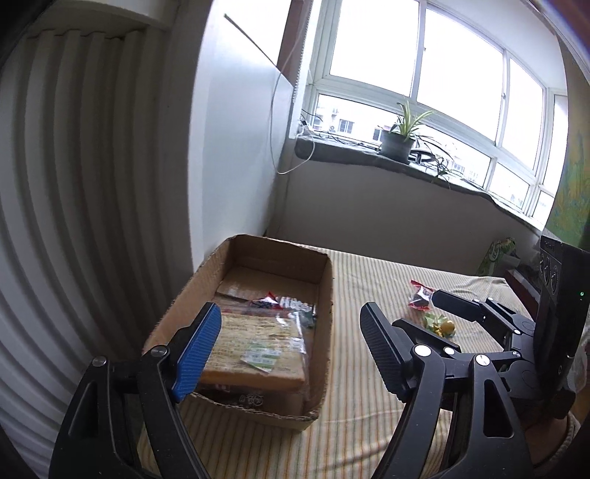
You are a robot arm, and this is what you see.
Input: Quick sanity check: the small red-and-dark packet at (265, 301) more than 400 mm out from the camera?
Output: No.
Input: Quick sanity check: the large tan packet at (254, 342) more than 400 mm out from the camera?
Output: No.
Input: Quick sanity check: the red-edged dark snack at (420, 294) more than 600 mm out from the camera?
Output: No.
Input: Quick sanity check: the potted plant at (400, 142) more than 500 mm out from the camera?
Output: Yes.
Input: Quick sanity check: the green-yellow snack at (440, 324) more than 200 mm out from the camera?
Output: Yes.
